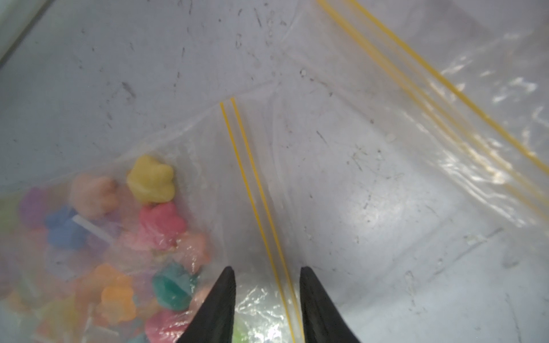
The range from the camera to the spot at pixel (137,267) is 0.10 metres.
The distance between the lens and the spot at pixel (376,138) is 0.08 metres.
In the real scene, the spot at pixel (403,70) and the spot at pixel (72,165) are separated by 0.17 metres, point to point.
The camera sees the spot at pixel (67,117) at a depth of 0.10 metres.
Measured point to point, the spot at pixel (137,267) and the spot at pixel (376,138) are 0.13 metres apart.
